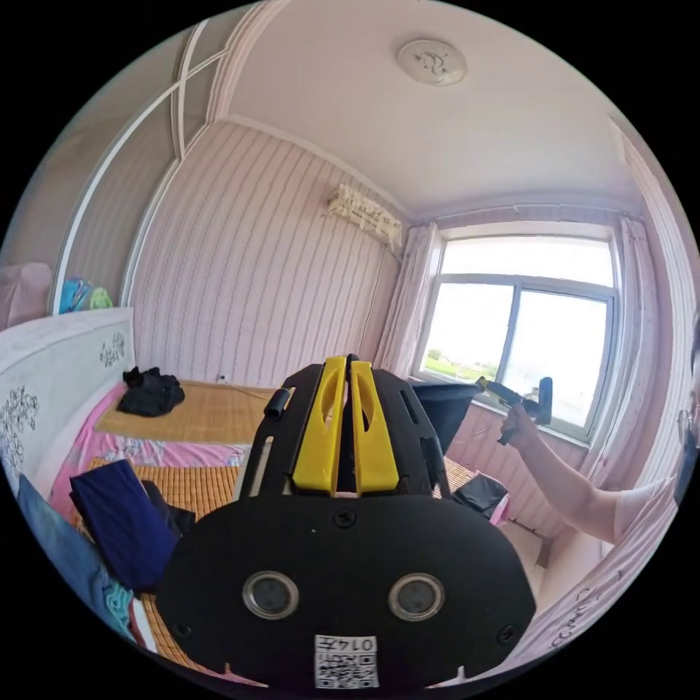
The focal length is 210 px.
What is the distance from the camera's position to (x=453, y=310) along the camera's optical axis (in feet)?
8.90

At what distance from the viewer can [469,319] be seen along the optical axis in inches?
99.16

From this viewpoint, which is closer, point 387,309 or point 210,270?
point 210,270

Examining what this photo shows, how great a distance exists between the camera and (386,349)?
2755mm

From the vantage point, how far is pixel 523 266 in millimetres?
1960

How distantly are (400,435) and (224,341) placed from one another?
2123 millimetres

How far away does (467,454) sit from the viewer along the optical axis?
1763 mm

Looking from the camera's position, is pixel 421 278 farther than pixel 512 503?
Yes

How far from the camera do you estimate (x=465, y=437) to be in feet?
6.01

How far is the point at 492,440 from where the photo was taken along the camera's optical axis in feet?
5.33

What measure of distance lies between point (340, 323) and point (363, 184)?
194.0cm

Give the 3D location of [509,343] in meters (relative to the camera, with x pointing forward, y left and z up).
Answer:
(2.057, -1.871, 0.166)

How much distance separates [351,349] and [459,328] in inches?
60.01

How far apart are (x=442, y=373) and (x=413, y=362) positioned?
43.9 cm

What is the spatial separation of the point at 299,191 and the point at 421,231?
1.89m

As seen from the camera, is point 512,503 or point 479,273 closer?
point 512,503

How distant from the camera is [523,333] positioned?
76.62 inches

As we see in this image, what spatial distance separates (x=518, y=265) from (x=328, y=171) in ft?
8.74

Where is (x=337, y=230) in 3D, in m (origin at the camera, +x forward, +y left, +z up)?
(2.178, 0.179, 1.492)

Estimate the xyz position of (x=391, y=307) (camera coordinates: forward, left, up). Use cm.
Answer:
(290.5, -56.2, 71.5)

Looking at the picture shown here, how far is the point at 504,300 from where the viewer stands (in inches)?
85.38
